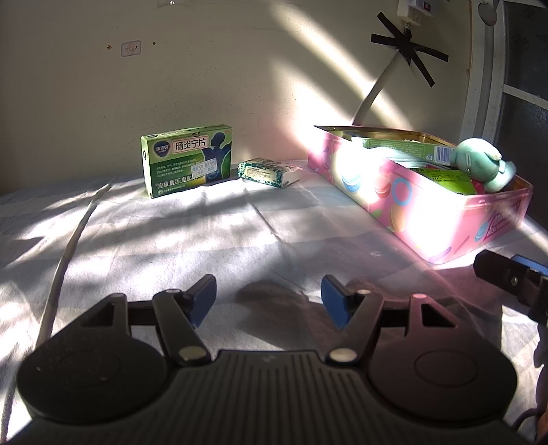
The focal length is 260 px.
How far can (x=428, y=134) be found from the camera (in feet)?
1.606

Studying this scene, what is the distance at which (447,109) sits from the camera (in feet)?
1.517

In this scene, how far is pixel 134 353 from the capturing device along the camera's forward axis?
0.181 feet

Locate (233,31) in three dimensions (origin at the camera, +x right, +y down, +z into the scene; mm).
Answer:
(-51, -291, 313)

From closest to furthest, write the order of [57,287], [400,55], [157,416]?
[157,416], [57,287], [400,55]

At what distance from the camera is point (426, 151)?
330 millimetres

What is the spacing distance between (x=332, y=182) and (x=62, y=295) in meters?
0.353

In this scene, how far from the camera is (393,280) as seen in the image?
0.612 ft

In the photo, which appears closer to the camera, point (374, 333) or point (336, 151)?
point (374, 333)

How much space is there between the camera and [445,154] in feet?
1.015

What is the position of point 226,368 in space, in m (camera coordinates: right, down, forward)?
(-0.010, 0.036, 0.054)

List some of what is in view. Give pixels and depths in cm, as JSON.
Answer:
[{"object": "small patterned box", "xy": [269, 173], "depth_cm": 33.1}, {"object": "green medicine box", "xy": [187, 161], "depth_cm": 31.1}]

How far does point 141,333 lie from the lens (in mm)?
138

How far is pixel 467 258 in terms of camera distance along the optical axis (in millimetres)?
205

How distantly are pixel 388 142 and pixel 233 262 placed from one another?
0.329m

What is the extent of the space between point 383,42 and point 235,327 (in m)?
0.511

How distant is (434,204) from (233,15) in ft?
1.234

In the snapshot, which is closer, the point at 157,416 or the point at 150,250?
the point at 157,416
